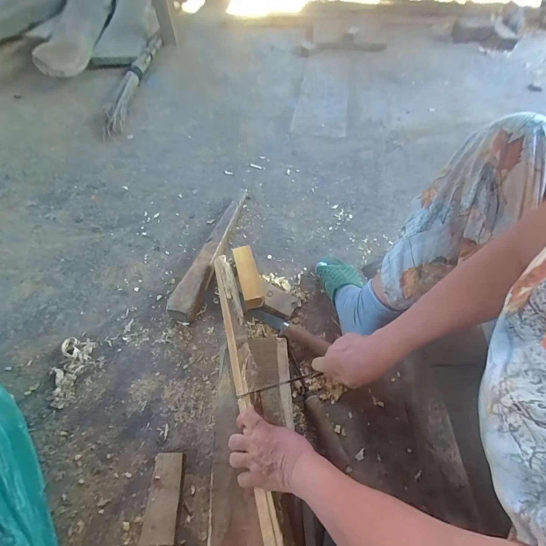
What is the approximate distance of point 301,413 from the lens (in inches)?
21.51

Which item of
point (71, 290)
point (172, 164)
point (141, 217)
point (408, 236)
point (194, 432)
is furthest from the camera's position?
point (172, 164)

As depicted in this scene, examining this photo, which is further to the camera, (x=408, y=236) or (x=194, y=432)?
(x=194, y=432)

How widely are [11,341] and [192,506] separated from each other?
1.689ft

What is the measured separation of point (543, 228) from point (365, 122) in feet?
3.471

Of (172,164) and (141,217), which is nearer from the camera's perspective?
(141,217)

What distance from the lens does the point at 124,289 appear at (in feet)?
2.354

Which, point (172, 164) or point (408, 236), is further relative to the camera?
point (172, 164)

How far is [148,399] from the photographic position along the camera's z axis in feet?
1.863

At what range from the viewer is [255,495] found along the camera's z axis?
0.443 m

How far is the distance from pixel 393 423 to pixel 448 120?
1206mm

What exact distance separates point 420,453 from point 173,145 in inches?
44.27

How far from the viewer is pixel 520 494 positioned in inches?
7.13

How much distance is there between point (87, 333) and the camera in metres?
0.647

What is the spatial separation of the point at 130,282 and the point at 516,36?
2490 mm

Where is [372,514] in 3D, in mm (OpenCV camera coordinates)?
(85, 206, 259)

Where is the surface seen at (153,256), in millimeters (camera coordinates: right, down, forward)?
(-306, -42, 772)

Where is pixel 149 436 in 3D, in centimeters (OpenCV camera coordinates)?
(-21.7, 28.7, 53.1)

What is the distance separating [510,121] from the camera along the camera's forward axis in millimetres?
393

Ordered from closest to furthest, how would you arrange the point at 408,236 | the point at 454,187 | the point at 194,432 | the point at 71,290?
the point at 454,187 < the point at 408,236 < the point at 194,432 < the point at 71,290

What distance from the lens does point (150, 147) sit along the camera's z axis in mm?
1104

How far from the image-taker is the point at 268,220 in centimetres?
84.5

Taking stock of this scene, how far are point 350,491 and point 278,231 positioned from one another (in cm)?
61.6
